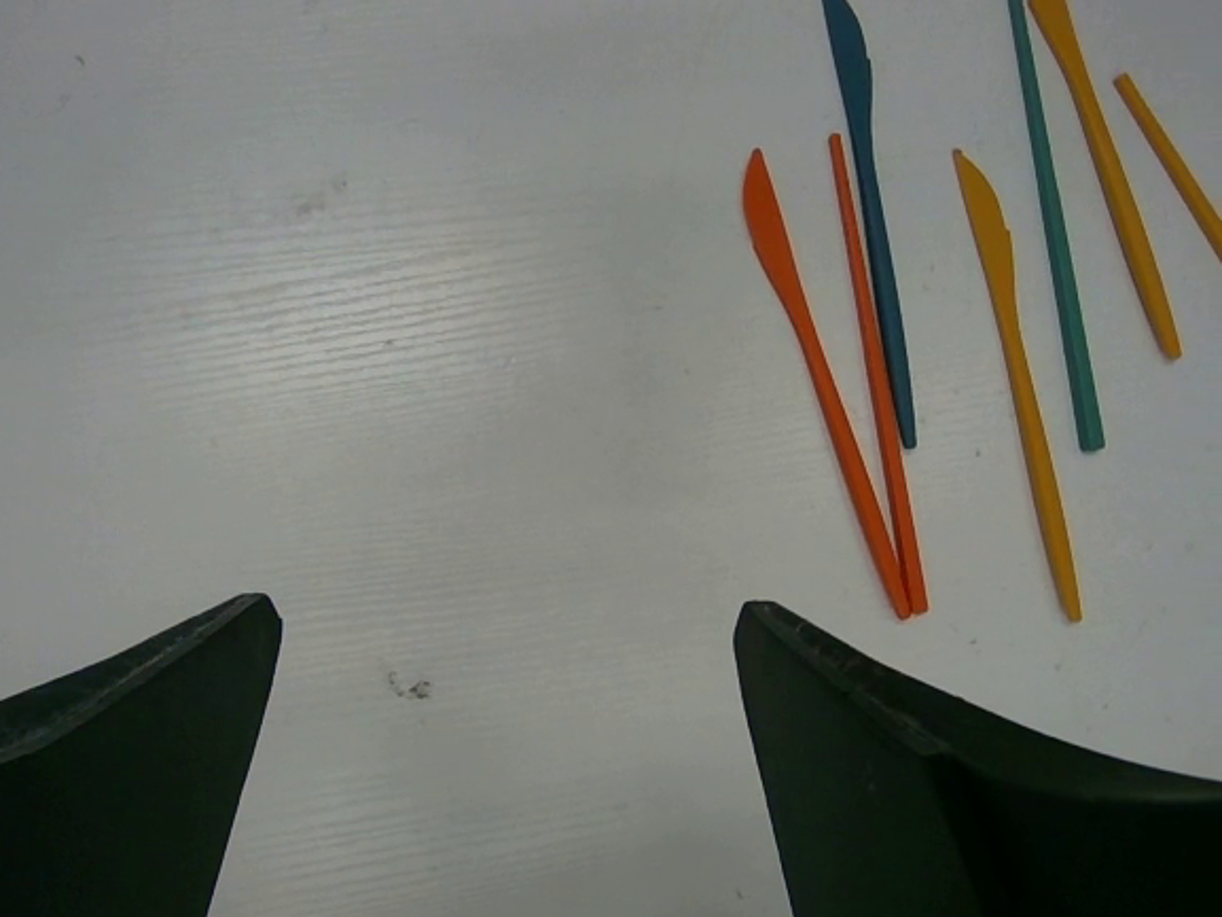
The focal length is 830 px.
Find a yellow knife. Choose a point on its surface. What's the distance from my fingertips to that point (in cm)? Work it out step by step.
Where the fingertips would meet: at (504, 615), depth ≈ 14.9 cm
Yellow knife: at (1021, 405), depth ≈ 31.4 cm
Ahead = object depth − fingertip depth = 31.4 − 14.9 = 16.5 cm
Right of the fingertips ≈ 19.2 cm
Down from the fingertips ≈ -6.1 cm
Straight-line distance = √(ahead² + right² + down²) = √(16.5² + 19.2² + (-6.1)²) = 26.0 cm
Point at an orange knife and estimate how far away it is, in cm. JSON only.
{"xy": [831, 405], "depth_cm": 31.1}
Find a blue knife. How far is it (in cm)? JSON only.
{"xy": [867, 212], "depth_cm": 31.4}
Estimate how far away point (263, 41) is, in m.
0.307
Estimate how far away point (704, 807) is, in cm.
30.7
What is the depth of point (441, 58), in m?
0.310
